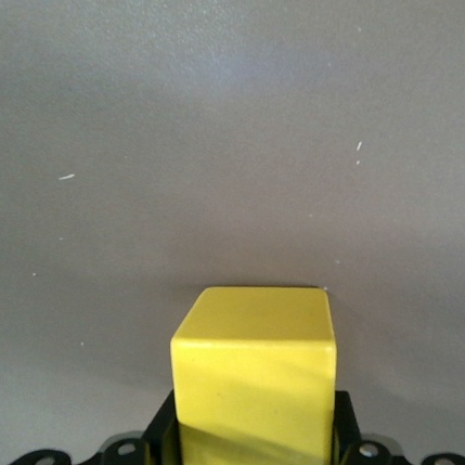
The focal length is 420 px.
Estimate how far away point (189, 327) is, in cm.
13.7
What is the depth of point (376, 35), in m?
0.14
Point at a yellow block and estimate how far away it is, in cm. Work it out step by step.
Location: (252, 347)
Endpoints: (175, 382), (334, 382)
Span in the image = 334 - 175 = 159 px
Physical span ≈ 5.0 cm
Distance from the camera = focal length · physical span / span in the image = 420 · 5.0 / 159 = 13.2 cm
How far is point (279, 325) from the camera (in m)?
0.14
